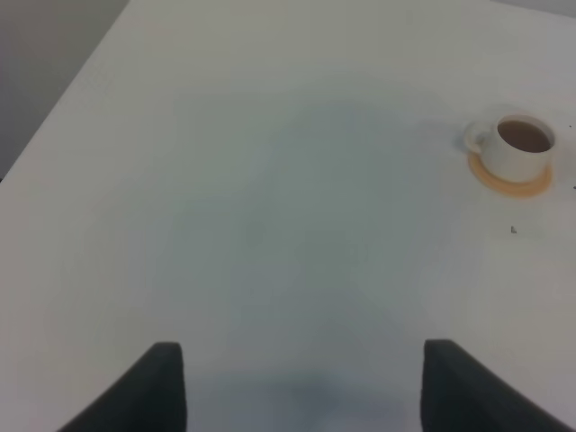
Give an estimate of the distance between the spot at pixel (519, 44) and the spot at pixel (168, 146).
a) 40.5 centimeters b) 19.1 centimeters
a)
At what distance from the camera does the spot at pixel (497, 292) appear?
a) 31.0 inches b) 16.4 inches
b)
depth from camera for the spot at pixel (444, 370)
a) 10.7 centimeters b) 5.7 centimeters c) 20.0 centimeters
a)
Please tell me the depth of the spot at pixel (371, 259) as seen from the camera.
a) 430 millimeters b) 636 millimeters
a)
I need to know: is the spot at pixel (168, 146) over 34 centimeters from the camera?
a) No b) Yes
b)
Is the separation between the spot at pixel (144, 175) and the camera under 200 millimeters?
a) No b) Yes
a)
